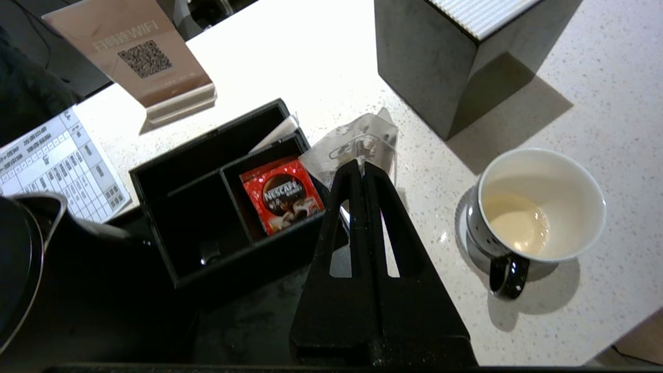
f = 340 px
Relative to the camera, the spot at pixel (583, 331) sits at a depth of 30.4 centimeters.
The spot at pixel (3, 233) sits 20.0 centimeters from the camera.
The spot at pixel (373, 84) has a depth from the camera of 42.6 centimeters.
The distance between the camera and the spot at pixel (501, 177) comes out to 29.4 centimeters.
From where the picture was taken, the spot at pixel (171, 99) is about 45.4 centimeters away.
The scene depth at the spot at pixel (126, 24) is 35.0 centimeters.
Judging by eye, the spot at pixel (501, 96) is 37.4 centimeters from the camera.
